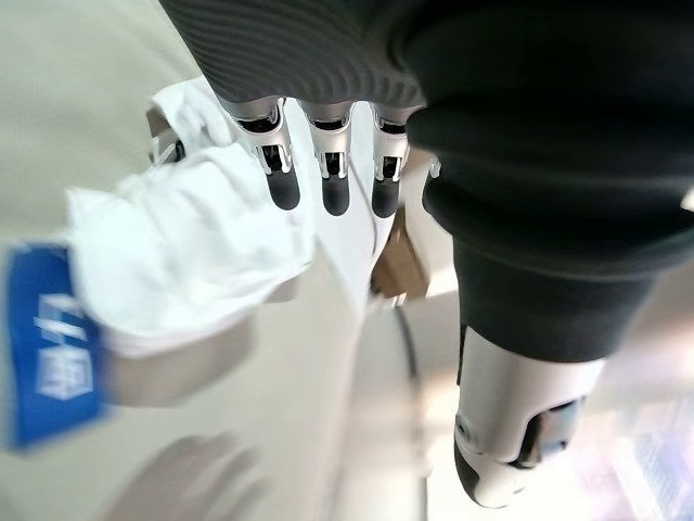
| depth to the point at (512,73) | 0.049 m |
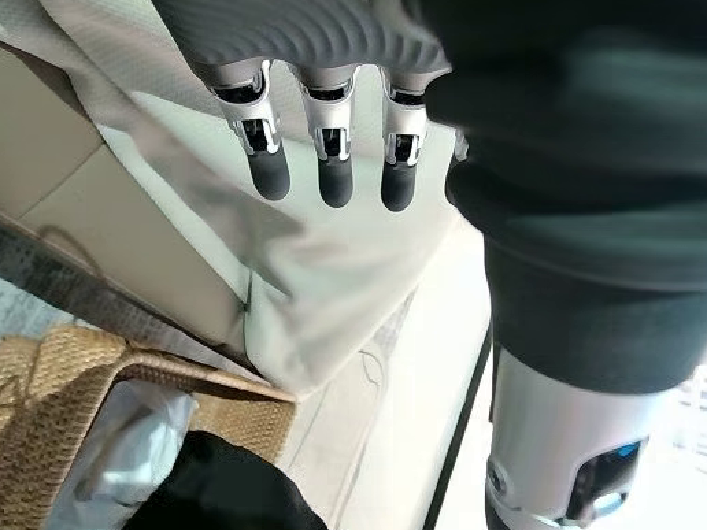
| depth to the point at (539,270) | 0.061 m |
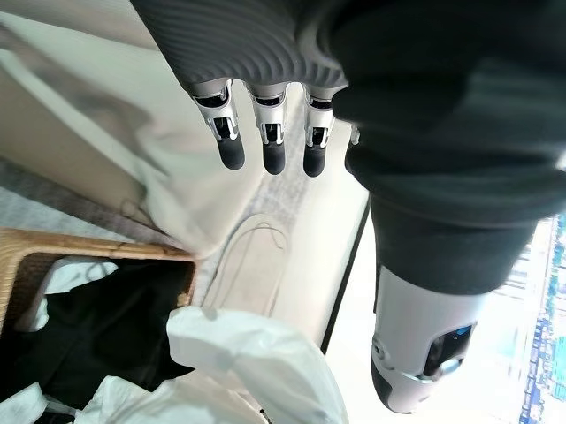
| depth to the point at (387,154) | 0.062 m |
